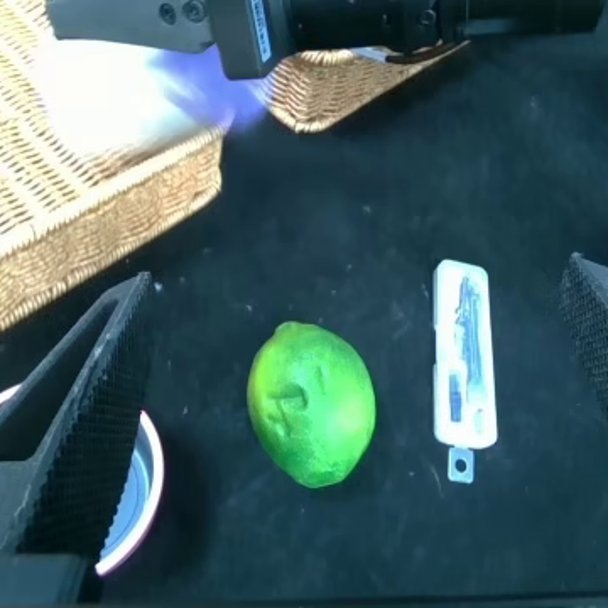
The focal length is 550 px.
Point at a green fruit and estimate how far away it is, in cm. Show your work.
Position in the image: (309, 385)
Endpoints: (255, 358), (366, 447)
Size in pixels = sqrt((366 - 255)^2 + (447 - 358)^2) = 142 px
Real size: about 7.1 cm
Distance = focal length * real size / size in pixels = 550 * 7.1 / 142 = 27.5 cm
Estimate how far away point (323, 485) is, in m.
0.27
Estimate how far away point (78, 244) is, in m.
0.29
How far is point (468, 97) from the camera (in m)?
0.48
